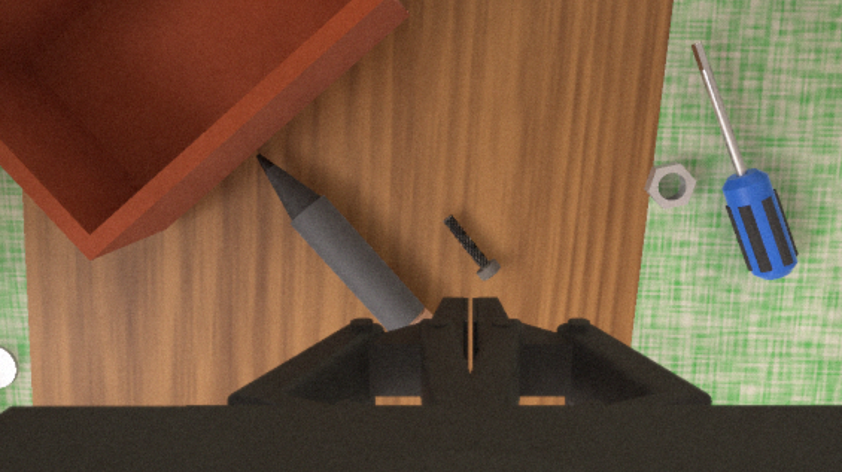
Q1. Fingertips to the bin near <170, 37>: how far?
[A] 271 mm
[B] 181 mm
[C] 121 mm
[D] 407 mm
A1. [B] 181 mm

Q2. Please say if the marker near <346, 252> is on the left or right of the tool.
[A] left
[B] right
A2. [A] left

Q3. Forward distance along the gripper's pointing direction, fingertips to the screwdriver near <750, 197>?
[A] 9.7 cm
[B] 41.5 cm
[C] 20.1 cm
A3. [A] 9.7 cm

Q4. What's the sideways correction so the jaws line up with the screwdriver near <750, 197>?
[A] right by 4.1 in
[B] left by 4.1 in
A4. [A] right by 4.1 in

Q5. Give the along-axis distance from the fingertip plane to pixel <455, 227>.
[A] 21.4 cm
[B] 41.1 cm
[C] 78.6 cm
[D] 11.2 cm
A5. [D] 11.2 cm

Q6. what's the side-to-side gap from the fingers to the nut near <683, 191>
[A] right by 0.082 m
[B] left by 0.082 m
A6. [A] right by 0.082 m

